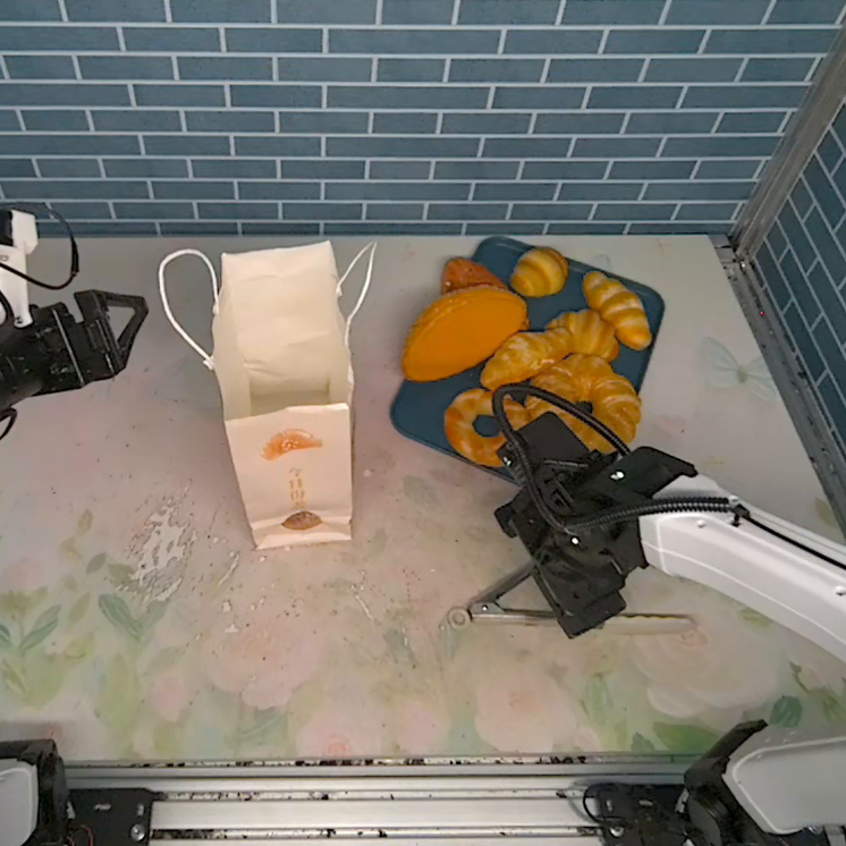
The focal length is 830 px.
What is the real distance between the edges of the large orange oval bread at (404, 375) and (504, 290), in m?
0.170
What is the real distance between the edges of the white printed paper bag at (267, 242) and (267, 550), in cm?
34.0
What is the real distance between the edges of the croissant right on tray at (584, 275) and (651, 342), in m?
0.126
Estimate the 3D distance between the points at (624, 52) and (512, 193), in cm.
25.2
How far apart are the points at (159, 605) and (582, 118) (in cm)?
80.9
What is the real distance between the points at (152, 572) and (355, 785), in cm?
30.0
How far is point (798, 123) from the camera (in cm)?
111.7
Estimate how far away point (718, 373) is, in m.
1.099
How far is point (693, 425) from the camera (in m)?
1.050
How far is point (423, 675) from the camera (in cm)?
84.9
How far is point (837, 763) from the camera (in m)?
0.535
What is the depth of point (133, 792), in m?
0.768
